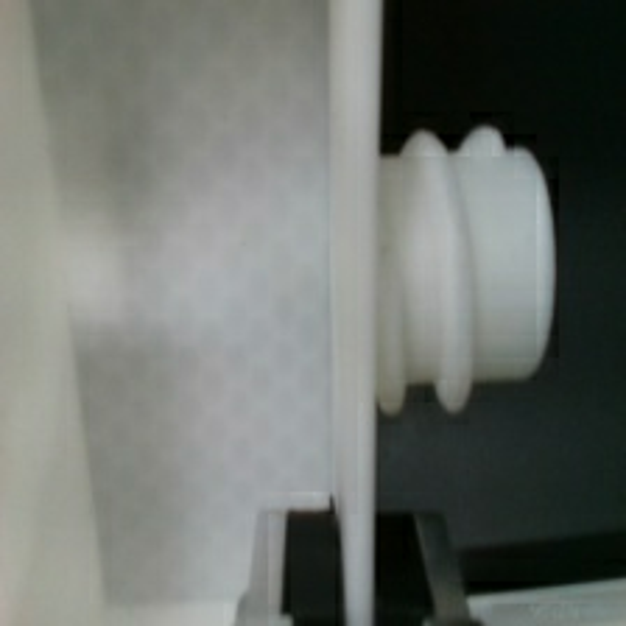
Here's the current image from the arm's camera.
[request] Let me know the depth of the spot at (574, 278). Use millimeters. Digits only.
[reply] 104
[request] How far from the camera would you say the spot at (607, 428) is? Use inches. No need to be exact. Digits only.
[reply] 4
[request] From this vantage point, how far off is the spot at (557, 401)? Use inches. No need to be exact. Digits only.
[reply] 4
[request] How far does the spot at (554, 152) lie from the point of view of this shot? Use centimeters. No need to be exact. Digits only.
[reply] 10
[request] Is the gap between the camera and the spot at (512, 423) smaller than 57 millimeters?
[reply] no
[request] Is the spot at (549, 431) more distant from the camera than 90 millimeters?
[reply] yes
